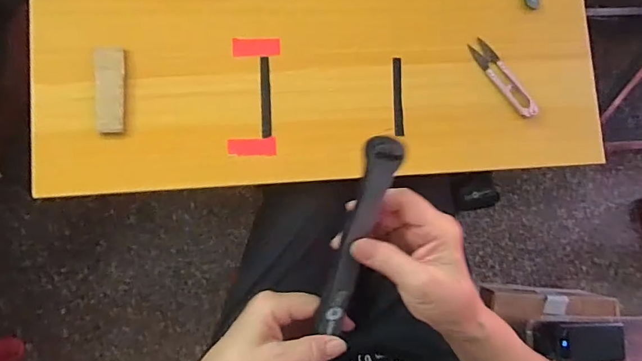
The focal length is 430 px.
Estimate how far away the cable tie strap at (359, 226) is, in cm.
33.4
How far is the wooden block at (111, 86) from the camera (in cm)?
41.8
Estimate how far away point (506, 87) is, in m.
0.467
